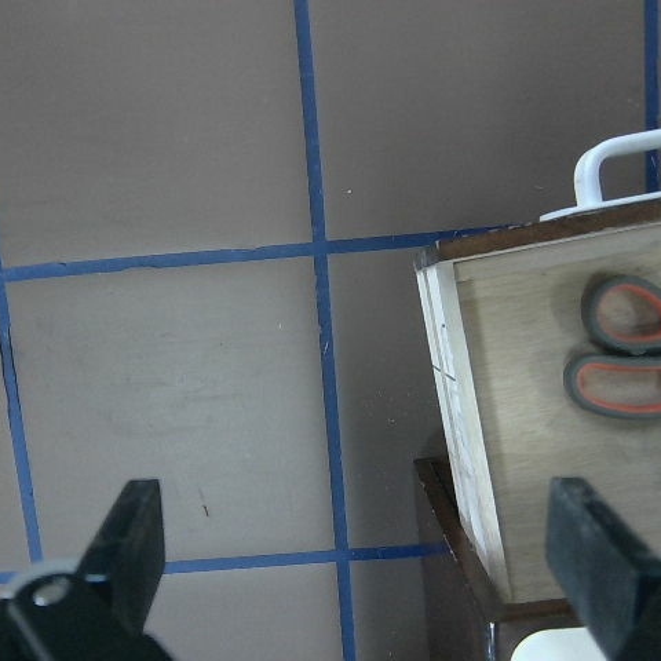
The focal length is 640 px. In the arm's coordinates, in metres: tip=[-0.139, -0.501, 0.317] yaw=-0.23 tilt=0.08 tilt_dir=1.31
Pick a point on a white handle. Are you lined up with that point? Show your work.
White handle: pixel (587, 179)
Going straight down, the gripper lands at: (333, 326)
Error right in the picture ~ 0.122 m
Error up in the picture ~ 0.089 m
Picture right, in the arm's axes = (cos(yaw), sin(yaw)) = (cos(-0.23), sin(-0.23)) = (0.974, -0.228)
Picture up, in the arm's axes = (-sin(yaw), cos(yaw)) = (0.228, 0.974)
Move = error right * picture right + error up * picture up = 0.122 * (0.974, -0.228) + 0.089 * (0.228, 0.974) = (0.139, 0.059) m
Goal = tip + move = (-0.139, -0.501) + (0.139, 0.059) = (0.000, -0.442) m
Length of the move = sqrt(0.139**2 + 0.059**2) = 0.151 m
Lined up (within 0.02 m)? 0.151 >= 0.02, so no
